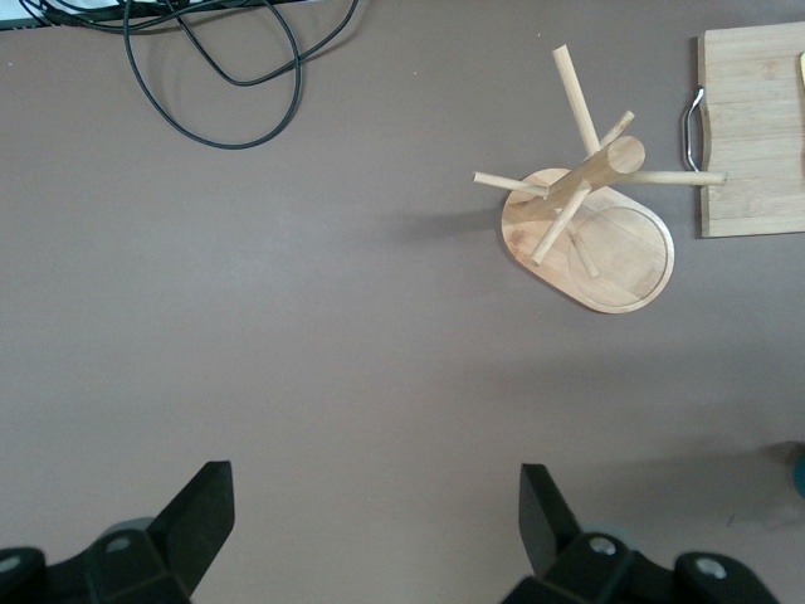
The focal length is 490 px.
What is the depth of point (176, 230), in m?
0.621
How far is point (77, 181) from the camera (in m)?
0.622
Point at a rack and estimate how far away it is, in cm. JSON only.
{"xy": [591, 227], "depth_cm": 58.9}
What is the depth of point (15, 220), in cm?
62.8
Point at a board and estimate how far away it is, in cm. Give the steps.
Pixel: (755, 126)
Endpoints: (750, 27), (750, 235)
Apparent size = 235 − 27 = 208 px
Actual size ≈ 23.9 cm
Distance = focal length × actual size / apparent size = 490 × 23.9 / 208 = 56.3 cm
